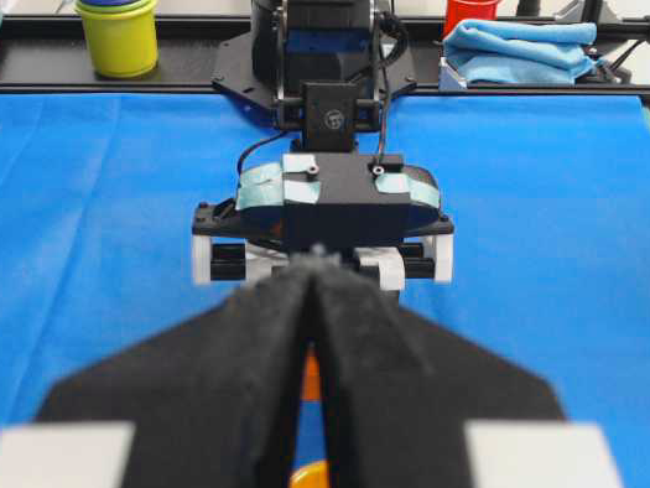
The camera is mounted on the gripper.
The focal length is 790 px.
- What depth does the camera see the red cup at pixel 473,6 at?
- About 35.2 in.
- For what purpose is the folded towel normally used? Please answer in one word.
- Wiping
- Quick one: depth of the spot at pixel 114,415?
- About 2.5 in.
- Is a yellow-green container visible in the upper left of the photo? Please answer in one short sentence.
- Yes, a yellow-green container is visible in the upper left.
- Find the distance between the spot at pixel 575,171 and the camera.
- About 27.3 in.
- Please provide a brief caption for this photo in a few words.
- Robotic equipment at a blue-covered work surface
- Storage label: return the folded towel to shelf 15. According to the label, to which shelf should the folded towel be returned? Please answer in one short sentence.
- The folded towel should be returned to shelf 15.
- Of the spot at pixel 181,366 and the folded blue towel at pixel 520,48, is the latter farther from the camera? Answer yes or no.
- Yes.
